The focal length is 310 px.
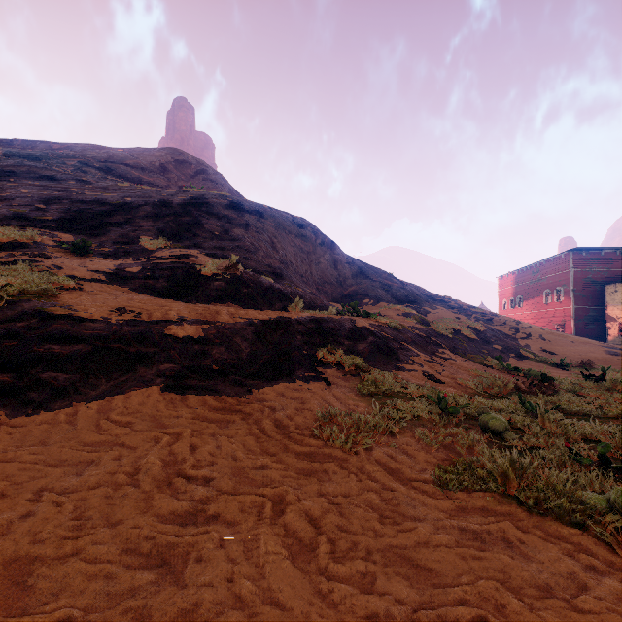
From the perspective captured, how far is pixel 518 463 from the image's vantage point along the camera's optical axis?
3096 mm

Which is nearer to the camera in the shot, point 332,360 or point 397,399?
point 397,399

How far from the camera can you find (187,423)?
3.47 m

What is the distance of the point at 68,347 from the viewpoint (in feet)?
13.3

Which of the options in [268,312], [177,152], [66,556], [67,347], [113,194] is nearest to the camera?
[66,556]

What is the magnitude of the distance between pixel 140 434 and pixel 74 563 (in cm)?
157

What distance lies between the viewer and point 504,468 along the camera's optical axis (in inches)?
100.0

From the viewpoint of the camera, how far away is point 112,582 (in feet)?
4.93

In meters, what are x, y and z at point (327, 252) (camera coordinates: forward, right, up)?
(22.03, 1.14, 4.17)

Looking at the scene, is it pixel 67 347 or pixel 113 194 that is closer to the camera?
pixel 67 347

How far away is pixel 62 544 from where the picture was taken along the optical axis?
5.55ft

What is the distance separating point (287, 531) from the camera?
1.99 meters

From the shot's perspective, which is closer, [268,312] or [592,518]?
[592,518]

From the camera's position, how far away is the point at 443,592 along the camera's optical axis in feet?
5.14

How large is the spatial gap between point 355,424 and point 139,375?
291cm

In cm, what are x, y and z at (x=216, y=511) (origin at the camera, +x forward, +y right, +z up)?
(210, -64, -136)

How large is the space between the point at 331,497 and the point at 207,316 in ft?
14.8

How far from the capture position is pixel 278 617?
138cm

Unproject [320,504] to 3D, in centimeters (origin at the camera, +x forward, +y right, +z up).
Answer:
(228, 7, -142)

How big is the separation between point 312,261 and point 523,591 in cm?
1894

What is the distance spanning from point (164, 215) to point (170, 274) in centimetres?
648

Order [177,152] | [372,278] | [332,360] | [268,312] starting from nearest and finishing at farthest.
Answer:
1. [332,360]
2. [268,312]
3. [372,278]
4. [177,152]

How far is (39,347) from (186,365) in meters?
1.75
